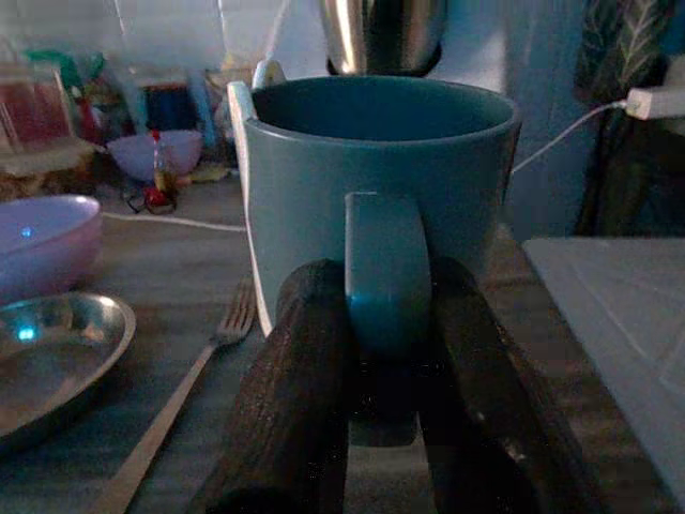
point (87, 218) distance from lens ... 36 cm.
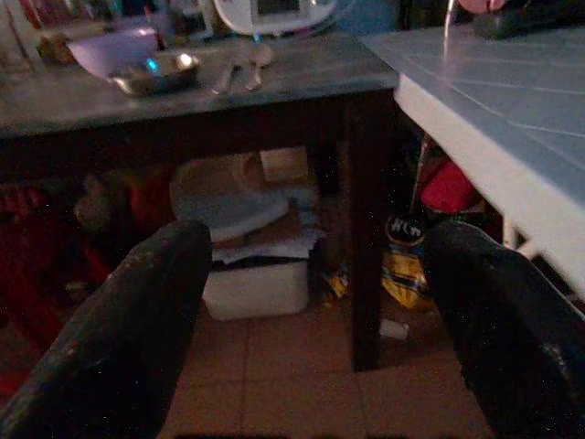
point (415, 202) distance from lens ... 91 cm.
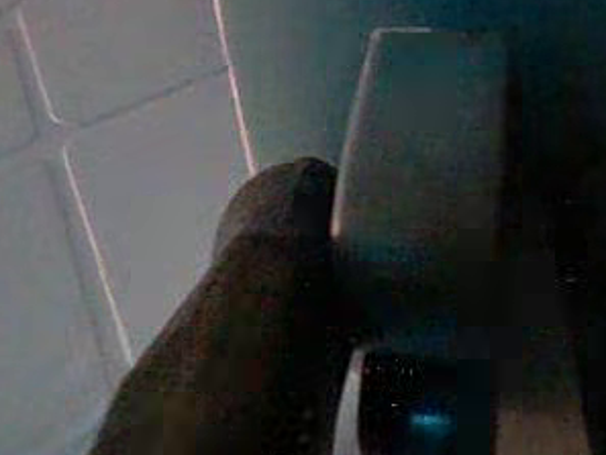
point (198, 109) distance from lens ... 26 cm.
